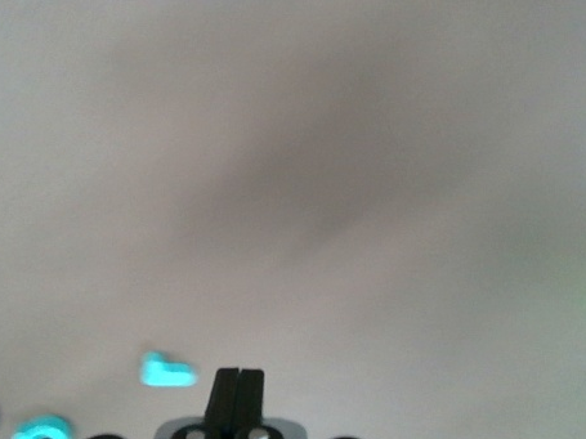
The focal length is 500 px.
Q: Which one is less deep in the scene, the point at (58,122) or the point at (511,90)? Answer in JSON.
A: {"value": "point at (58,122)"}
Q: The point at (184,49) and the point at (124,419): which one is nearer to the camera? Answer in JSON.
A: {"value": "point at (184,49)"}
Q: What's the distance to the point at (28,4) from the camera position? Use m. Answer in JSON.
A: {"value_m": 0.191}
